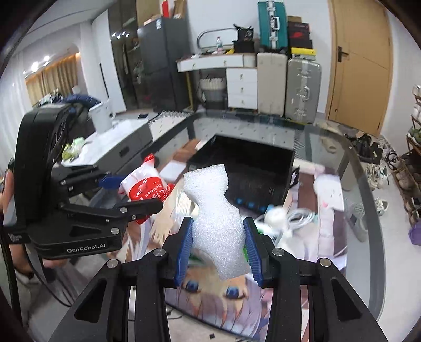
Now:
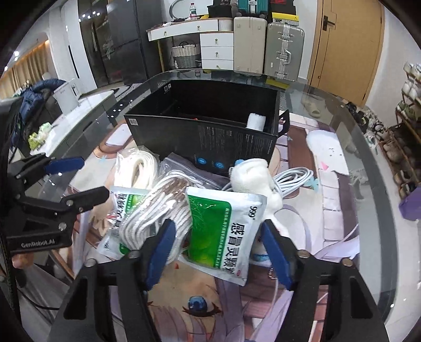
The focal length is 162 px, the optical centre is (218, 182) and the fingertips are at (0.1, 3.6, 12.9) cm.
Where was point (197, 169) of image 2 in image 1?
[235, 206]
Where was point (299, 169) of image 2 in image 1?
[305, 209]
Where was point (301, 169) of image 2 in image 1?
[306, 209]
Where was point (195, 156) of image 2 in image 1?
[234, 197]
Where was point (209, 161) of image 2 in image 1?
[244, 201]
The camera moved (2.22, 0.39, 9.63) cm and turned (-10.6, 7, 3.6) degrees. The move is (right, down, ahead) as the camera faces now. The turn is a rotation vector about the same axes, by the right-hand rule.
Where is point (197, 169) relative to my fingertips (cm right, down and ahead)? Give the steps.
Same point in image 1: (235, 206)
Lens distortion: small
With the camera's turn undone = (235, 206) rotated by (10.6, -7, -3.6) degrees = (216, 175)
Shift in x = 216 - 197 = 19 px
Pixels from centre = 216 - 218 = -2 px
Depth = (focal length * move right - pixels from centre * move ahead) / shift = (162 * 2.22 - (-2) * 9.63) / 19 = (359.64 - (-19.26)) / 19 = 378.9 / 19 = 19.9 cm
Right of the camera = (x - centre x) * depth / focal length = (197 - 218) * 19.9 / 162 = -2.6 cm
Down from the camera = (y - centre y) * depth / focal length = (169 - 182) * 19.9 / 162 = -1.6 cm
Offset = (right, down, depth) - fingertips = (-2.6, -1.6, 19.9) - (0.1, 3.6, 12.9) = (-2.7, -5.2, 7.0) cm
Between the fingers? no
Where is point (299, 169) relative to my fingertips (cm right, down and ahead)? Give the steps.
Same point in image 1: (305, 209)
Lens distortion: too large to triangulate
Depth ≈ 18.1 cm
Right of the camera ≈ 10.0 cm
Down from the camera ≈ -1.6 cm
Offset = (right, down, depth) - fingertips = (10.0, -1.6, 18.1) - (0.1, 3.6, 12.9) = (9.9, -5.2, 5.2) cm
Between the fingers? no
